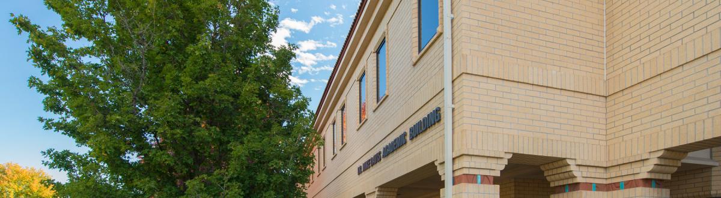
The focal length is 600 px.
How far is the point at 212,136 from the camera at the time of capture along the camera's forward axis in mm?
11984

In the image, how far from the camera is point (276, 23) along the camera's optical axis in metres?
13.9

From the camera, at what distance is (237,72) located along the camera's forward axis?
13.4m

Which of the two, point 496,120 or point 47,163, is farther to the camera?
point 47,163

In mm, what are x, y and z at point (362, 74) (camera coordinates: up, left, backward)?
(660, -57, -16188)

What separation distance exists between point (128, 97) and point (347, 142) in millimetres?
7830

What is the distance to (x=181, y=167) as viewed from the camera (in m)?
11.9

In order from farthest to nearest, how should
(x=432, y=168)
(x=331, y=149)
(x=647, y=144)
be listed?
(x=331, y=149)
(x=432, y=168)
(x=647, y=144)

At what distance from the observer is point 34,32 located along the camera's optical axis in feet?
38.5

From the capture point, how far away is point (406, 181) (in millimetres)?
12039

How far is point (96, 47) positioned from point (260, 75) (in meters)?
3.28

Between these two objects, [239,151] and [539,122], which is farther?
[239,151]

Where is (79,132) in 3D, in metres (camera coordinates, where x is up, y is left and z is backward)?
(-0.67, 5.62, -11.92)

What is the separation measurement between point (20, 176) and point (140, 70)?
41.2 m

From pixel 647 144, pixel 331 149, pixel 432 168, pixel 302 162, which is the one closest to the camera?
pixel 647 144

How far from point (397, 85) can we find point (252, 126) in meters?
3.35

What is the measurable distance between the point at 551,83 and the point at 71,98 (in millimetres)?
8938

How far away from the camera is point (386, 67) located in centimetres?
1291

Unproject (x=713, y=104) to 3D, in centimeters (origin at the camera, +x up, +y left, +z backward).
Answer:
(-6, -406, -686)

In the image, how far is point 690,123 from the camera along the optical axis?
7117 millimetres

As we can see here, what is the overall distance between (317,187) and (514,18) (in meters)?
18.4

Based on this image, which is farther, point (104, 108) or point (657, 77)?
point (104, 108)

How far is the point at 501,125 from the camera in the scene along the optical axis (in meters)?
8.25
